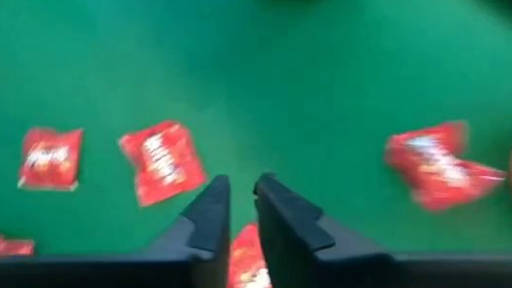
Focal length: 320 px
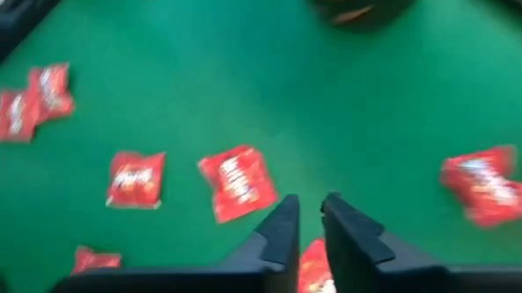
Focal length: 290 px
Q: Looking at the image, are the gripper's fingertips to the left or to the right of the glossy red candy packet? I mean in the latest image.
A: right
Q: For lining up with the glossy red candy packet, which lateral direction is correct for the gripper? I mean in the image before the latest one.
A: left
